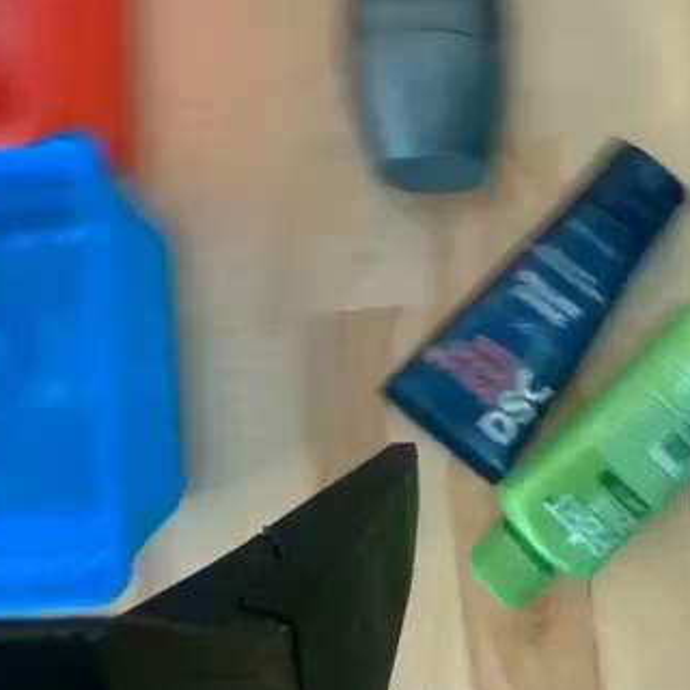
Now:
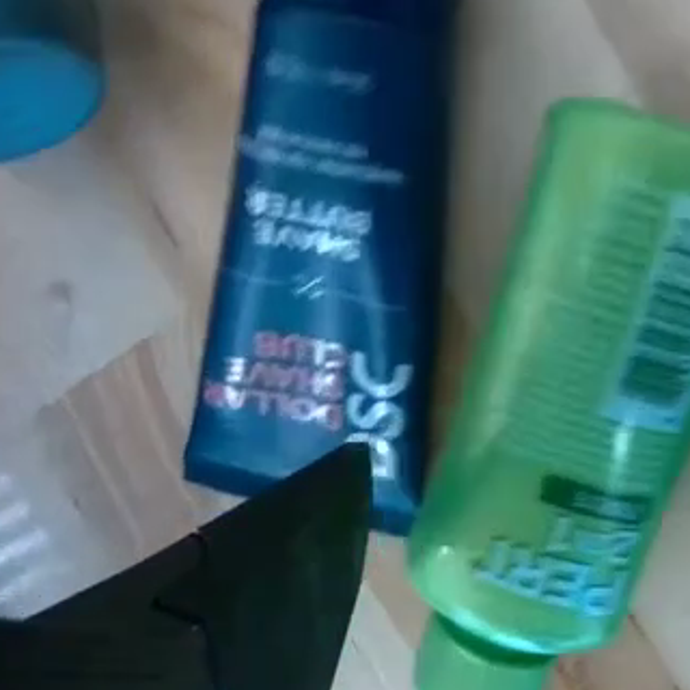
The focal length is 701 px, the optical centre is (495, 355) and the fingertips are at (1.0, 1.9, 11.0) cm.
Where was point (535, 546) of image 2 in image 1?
[584, 503]
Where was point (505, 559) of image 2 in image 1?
[565, 503]
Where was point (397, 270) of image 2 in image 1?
[574, 339]
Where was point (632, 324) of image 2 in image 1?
[681, 418]
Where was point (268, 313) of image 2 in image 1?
[490, 327]
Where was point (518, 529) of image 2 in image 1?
[580, 490]
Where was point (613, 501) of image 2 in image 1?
[632, 498]
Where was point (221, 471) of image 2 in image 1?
[404, 396]
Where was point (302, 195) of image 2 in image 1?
[550, 283]
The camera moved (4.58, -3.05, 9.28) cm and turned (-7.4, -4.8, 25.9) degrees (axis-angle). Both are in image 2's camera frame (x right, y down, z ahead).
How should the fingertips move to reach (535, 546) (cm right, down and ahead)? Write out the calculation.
In image 1: (584, 503)
Lens distortion: small
Without the rotation = (584, 503) rotated by (7.4, 4.8, -25.9) degrees = (677, 349)
Parallax in y = 349 - 546 = -197 px
Pixels from centre = 349 - 355 = -6 px
Depth = (focal length * move down - pixels from centre * move ahead) / parallax = (701 * (-3.05) - (-6) * 9.28) / (-197) = (-2138.05 - (-55.68)) / (-197) = -2082.37 / (-197) = 10.6 cm
Right of the camera = (x - centre x) * depth / focal length = (535 - 495) * 10.6 / 701 = 0.6 cm
Down from the camera = (y - centre y) * depth / focal length = (546 - 355) * 10.6 / 701 = 2.9 cm
Offset = (right, down, depth) - fingertips = (0.6, 2.9, 10.6) - (1.0, 1.9, 11.0) = (-0.4, 1.0, -0.4) cm
Between the fingers? yes
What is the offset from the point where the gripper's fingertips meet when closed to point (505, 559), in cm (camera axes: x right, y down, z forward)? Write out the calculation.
In image 1: (565, 503)
Lens distortion: small
Without the rotation = (565, 503) rotated by (7.4, 4.8, -25.9) degrees = (659, 357)
Parallax in y = 357 - 559 = -202 px
Pixels from centre = 357 - 355 = 2 px
Depth = (focal length * move down - pixels from centre * move ahead) / parallax = (701 * (-3.05) - 2 * 9.28) / (-202) = (-2138.05 - 18.56) / (-202) = -2156.61 / (-202) = 10.7 cm
Right of the camera = (x - centre x) * depth / focal length = (505 - 495) * 10.7 / 701 = 0.2 cm
Down from the camera = (y - centre y) * depth / focal length = (559 - 355) * 10.7 / 701 = 3.1 cm
Offset = (right, down, depth) - fingertips = (0.2, 3.1, 10.7) - (1.0, 1.9, 11.0) = (-0.8, 1.2, -0.3) cm
Between the fingers? maybe
